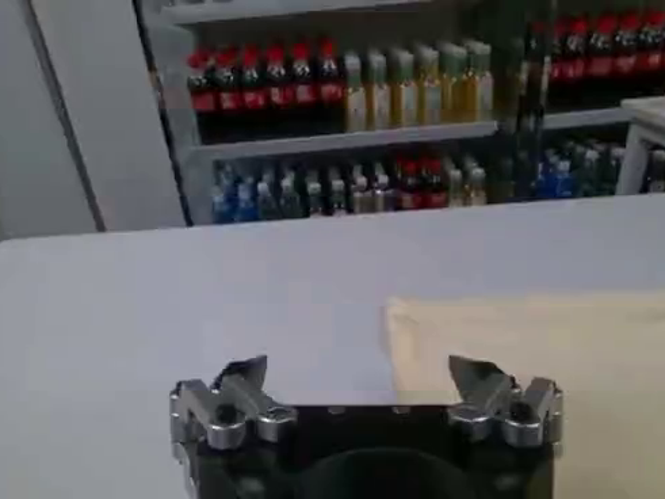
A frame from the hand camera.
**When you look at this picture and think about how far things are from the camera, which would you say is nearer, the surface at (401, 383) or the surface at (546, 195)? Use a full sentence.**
Of the surface at (401, 383) and the surface at (546, 195), the camera is closer to the surface at (401, 383).

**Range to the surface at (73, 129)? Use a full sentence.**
Along the camera's viewing axis, the surface at (73, 129) is 5.9 feet out.

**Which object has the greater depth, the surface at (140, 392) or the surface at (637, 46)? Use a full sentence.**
Of the pair the surface at (140, 392) and the surface at (637, 46), the one farther out is the surface at (637, 46).

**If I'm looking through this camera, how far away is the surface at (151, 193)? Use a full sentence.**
The surface at (151, 193) has a depth from the camera of 6.3 feet.

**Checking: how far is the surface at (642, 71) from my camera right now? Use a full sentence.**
The camera is separated from the surface at (642, 71) by 4.1 feet.

